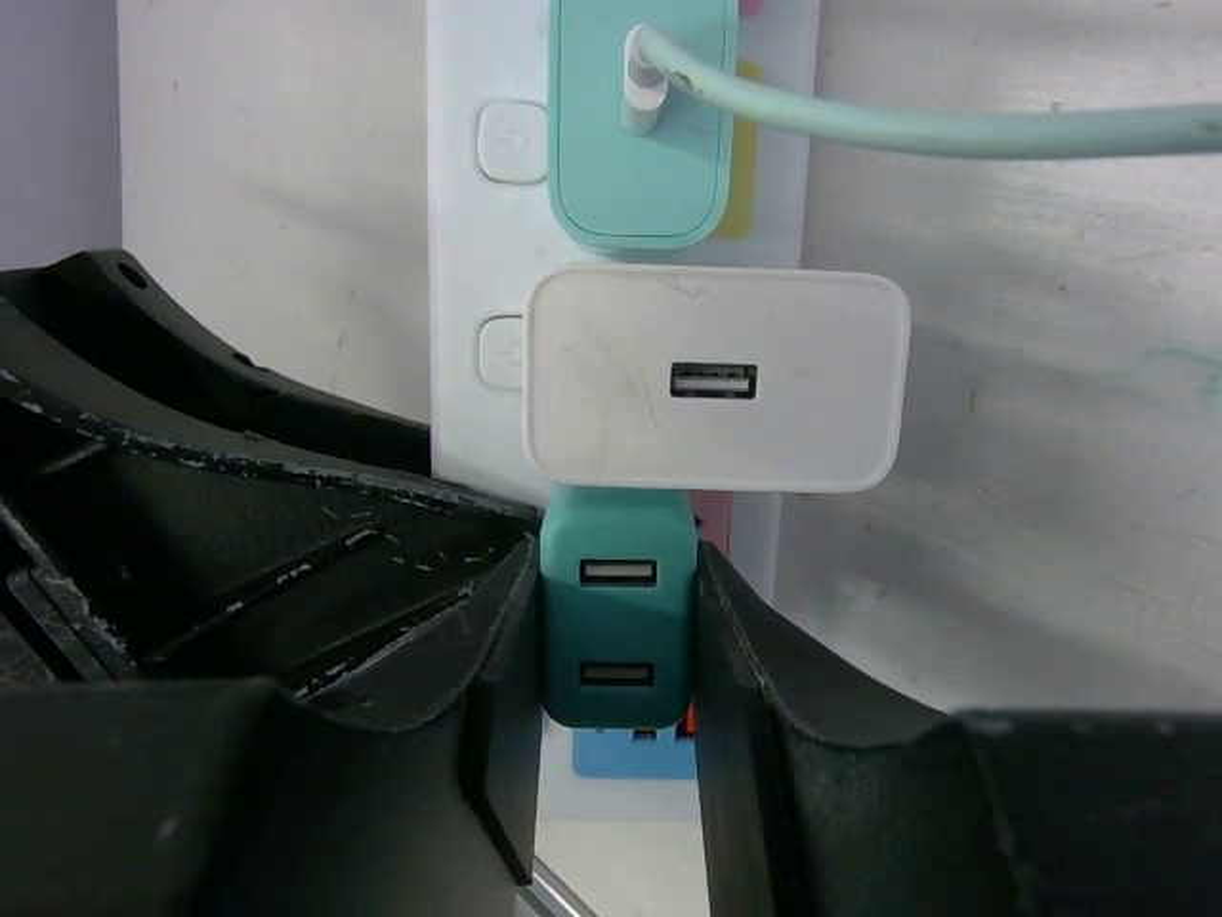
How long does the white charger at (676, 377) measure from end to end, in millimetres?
51 mm
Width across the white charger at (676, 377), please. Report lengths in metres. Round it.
0.03 m
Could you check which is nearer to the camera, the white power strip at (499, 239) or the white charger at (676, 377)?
the white charger
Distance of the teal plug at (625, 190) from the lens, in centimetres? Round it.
12 cm
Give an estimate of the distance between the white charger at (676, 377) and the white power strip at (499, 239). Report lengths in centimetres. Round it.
7 cm
